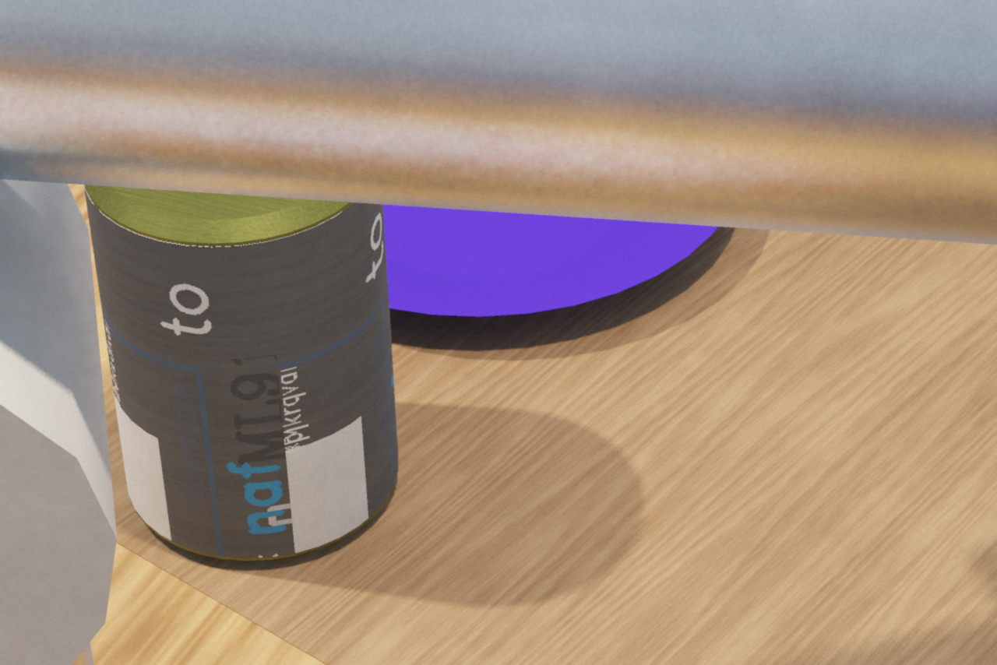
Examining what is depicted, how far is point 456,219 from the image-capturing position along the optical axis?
80.6 centimetres

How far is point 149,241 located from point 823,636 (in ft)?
0.65

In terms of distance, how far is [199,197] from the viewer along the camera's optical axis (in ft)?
2.07

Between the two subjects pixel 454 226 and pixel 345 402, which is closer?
pixel 345 402

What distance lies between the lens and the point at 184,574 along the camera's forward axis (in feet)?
2.25

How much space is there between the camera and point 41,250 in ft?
1.54

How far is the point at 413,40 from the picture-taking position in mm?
433

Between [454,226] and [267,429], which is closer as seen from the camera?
[267,429]

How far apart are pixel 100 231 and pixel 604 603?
0.526 feet

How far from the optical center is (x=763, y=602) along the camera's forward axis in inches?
26.49

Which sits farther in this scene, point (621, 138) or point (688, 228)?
point (688, 228)

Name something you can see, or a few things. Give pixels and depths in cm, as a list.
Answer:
- can [248, 365]: 64.5 cm

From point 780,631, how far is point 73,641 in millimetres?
257

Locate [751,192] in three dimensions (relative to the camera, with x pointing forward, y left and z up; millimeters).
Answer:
(472, -46, 25)

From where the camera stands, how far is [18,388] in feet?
1.41

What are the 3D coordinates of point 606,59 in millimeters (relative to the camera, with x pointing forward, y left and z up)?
(446, -18, 47)

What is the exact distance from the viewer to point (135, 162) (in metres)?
0.43
